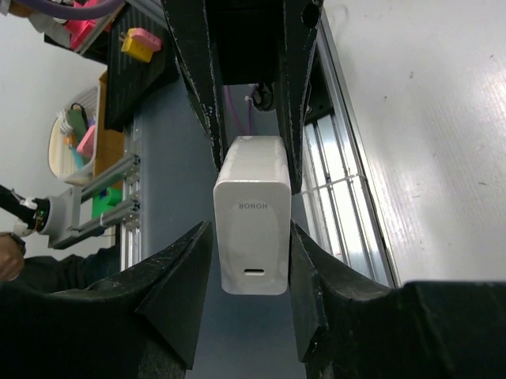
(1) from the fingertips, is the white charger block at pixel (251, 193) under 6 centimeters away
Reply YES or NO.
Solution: YES.
